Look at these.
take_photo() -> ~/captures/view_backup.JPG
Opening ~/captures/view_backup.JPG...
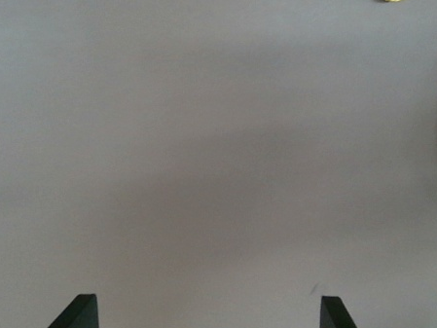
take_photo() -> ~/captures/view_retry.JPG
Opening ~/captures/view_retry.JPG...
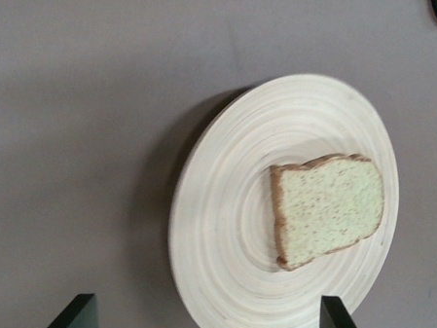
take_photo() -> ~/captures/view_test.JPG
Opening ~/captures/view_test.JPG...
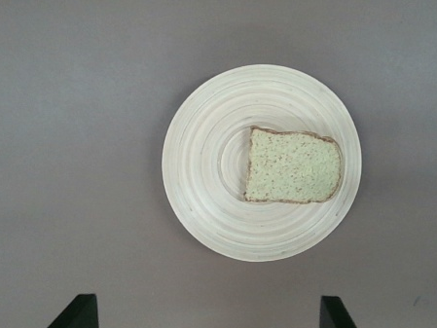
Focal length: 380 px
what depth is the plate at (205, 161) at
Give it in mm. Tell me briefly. About 591mm.
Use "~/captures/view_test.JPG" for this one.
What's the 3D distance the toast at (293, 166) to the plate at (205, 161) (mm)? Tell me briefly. Estimated: 135mm.
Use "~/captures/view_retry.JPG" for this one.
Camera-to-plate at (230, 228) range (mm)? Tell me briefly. 380mm.
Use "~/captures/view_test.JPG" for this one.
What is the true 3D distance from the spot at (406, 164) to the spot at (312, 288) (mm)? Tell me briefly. Roughly 264mm in a straight line.
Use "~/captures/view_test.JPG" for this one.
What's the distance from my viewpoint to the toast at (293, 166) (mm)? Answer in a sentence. I'd estimate 575mm.
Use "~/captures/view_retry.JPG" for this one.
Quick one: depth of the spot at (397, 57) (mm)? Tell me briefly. Estimated at 504mm.
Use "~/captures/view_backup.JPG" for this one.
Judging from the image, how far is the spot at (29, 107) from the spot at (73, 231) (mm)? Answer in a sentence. The distance is about 154mm.
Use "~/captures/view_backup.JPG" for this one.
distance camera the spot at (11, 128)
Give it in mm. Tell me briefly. Somewhere near 413mm.
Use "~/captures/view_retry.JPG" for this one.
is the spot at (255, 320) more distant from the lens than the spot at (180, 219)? Yes
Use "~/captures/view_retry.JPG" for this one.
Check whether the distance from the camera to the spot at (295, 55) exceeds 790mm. No
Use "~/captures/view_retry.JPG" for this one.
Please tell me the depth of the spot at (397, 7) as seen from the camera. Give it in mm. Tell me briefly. 492mm or so.
